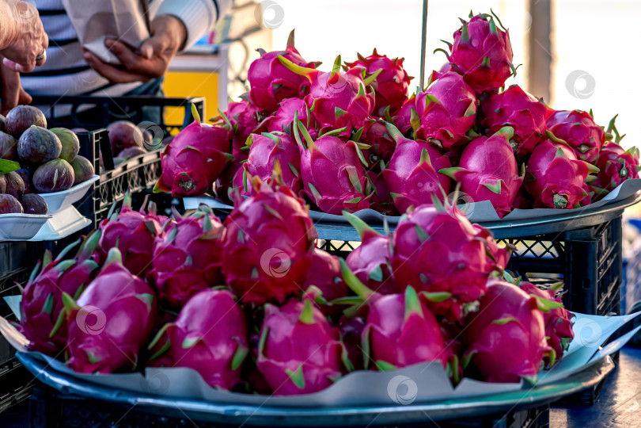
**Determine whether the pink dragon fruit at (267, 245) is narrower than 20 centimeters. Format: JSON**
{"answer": true}

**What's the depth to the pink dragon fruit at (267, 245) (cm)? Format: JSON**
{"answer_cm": 98.1}

